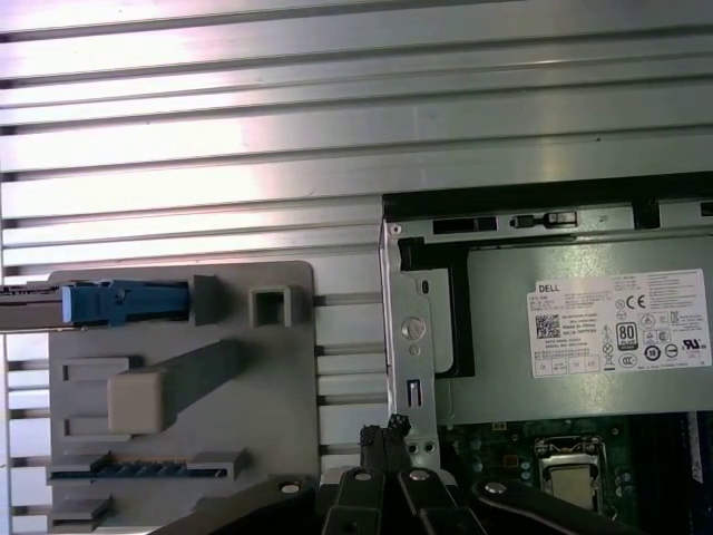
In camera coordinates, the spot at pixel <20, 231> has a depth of 36.8 cm.
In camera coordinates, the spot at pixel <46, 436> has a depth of 36.0 cm.
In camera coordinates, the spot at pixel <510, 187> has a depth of 18.3 cm.
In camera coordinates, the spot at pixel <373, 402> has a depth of 35.0 cm.
